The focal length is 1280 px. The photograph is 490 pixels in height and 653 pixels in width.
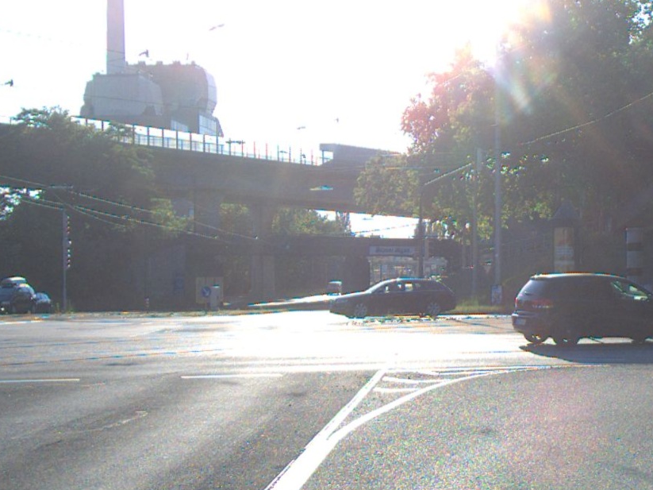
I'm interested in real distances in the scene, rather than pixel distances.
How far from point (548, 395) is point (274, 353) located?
9.60 meters

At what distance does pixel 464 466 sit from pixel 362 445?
4.91 feet

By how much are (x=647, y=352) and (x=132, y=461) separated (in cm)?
1546

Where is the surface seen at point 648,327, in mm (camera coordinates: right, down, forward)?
(6848, 1679, 26748)

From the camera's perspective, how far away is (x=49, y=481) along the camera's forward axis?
9906mm

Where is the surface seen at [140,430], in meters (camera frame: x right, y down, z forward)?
(-1.82, 1.76, 13.08)

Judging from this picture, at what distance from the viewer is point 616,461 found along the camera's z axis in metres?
10.4

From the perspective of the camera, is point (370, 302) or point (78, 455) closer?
point (78, 455)

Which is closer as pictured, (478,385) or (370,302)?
(478,385)

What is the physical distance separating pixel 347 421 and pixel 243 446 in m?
2.16

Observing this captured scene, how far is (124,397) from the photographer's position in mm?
16664

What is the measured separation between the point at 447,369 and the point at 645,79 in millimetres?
58389

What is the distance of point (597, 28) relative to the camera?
74.9m

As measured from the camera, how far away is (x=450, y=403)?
1512 cm

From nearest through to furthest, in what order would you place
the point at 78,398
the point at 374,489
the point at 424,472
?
the point at 374,489 < the point at 424,472 < the point at 78,398

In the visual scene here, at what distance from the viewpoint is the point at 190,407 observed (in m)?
15.2

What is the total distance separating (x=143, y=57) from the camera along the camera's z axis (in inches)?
1029

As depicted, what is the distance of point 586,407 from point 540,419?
1.33 metres

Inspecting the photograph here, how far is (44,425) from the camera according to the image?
44.6 ft

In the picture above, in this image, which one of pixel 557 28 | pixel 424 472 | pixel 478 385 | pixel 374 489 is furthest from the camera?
pixel 557 28

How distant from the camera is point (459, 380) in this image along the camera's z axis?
18.5 meters

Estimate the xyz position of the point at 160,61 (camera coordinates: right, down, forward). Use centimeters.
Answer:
(-327, -348, 2645)

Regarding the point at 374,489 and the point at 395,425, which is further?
the point at 395,425
